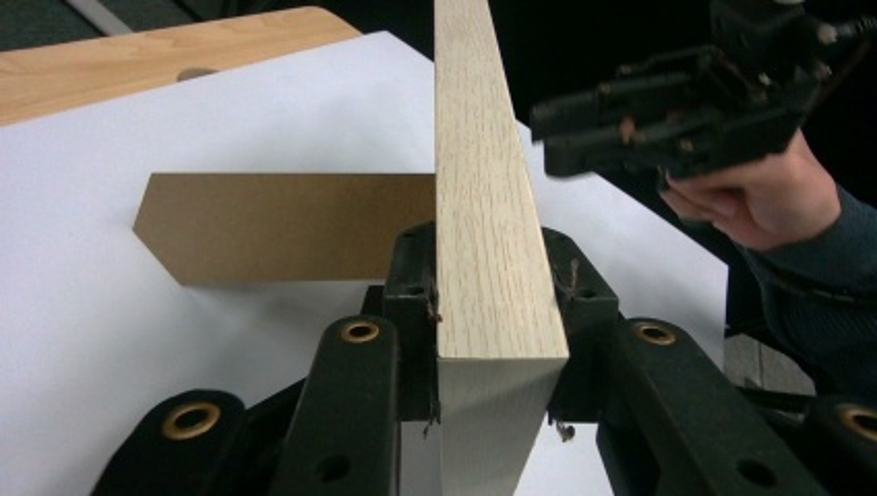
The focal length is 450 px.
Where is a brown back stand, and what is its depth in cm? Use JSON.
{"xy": [280, 226], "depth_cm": 23.1}
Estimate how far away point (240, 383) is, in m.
0.227
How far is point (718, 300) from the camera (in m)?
0.459
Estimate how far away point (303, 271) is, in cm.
23.7
